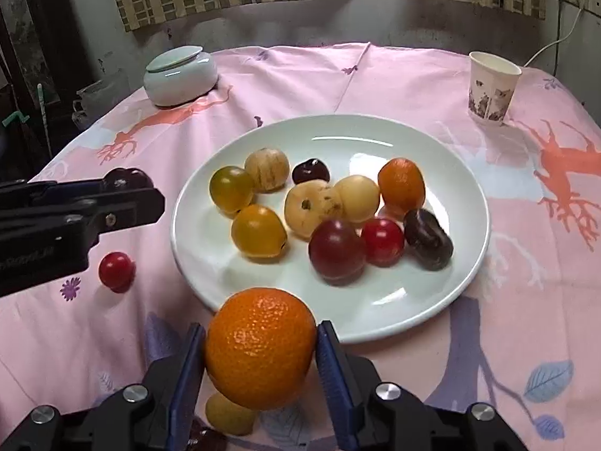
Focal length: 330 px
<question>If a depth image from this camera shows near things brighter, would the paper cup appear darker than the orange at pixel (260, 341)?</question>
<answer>yes</answer>
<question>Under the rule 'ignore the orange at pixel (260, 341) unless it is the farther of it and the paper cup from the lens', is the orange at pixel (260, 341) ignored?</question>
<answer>yes</answer>
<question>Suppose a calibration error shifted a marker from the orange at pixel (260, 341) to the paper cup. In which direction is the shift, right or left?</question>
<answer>right</answer>
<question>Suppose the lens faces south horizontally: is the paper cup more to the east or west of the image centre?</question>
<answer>west</answer>
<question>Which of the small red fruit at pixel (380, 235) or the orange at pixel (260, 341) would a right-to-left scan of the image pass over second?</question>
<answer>the orange</answer>
